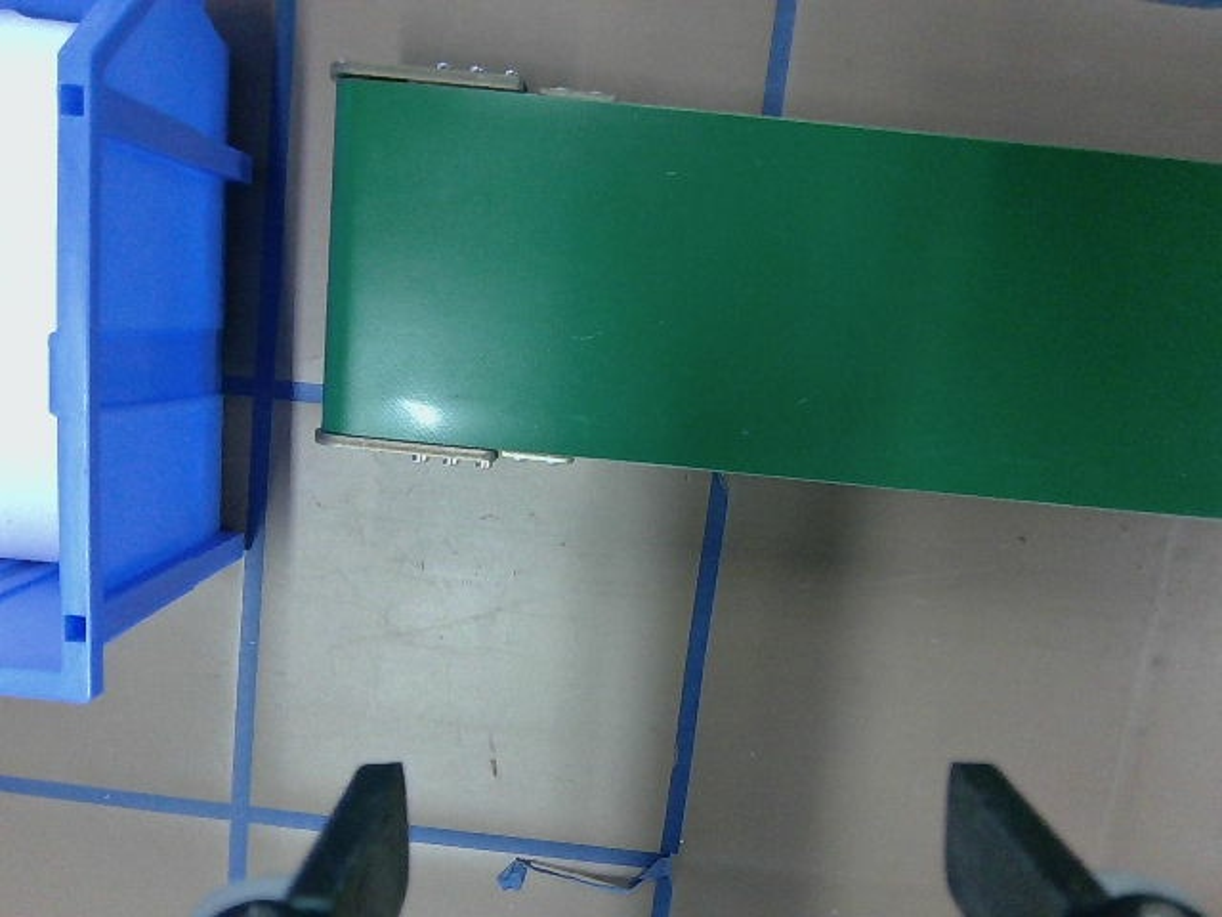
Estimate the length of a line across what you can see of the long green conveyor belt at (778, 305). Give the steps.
True span ~ 14.8 cm
Edges: (763, 473), (796, 123)
Span in the image = sqrt((796 - 763)**2 + (473 - 123)**2) = 352 px
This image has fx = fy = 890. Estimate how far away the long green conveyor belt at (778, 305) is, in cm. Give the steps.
Distance = focal length * true span / span in the image = 890 * 14.8 / 352 = 37.4 cm
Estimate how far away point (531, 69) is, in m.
0.431
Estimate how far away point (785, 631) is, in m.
0.472
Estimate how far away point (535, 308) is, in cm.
38.2
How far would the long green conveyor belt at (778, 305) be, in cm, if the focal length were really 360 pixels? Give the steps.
Distance = focal length * true span / span in the image = 360 * 14.8 / 352 = 15.1 cm
